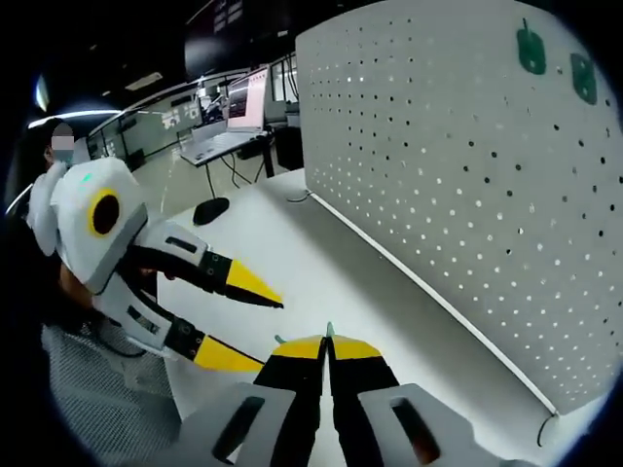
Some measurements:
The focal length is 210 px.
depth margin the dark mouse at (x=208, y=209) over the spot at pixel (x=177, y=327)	33 centimetres.
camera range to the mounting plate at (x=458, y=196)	18 centimetres.
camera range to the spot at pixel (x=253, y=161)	319 centimetres.
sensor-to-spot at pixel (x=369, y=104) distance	22 centimetres.
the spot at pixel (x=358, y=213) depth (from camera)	35 centimetres.
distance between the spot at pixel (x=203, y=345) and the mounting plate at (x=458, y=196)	25 centimetres.
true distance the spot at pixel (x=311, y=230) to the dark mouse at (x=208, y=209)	25 centimetres.
